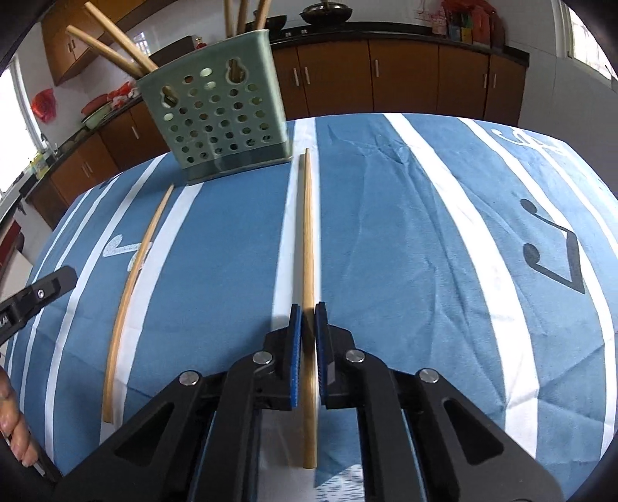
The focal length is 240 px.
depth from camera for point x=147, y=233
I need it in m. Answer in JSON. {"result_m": 0.205}
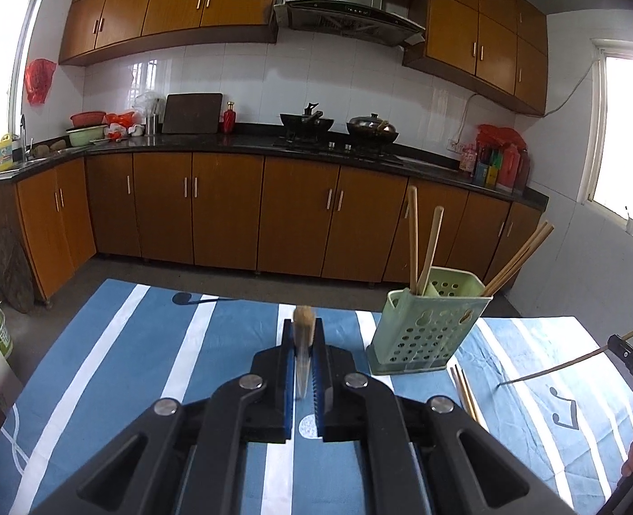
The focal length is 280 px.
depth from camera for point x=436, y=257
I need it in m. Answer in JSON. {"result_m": 1.653}
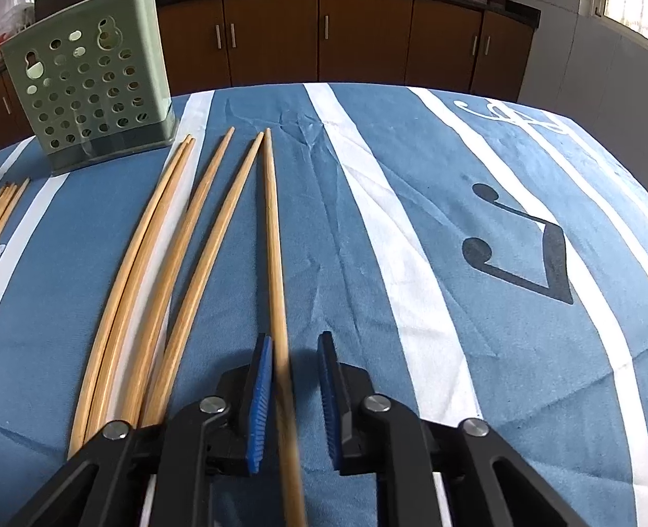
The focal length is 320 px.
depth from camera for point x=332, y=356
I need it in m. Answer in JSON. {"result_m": 0.105}
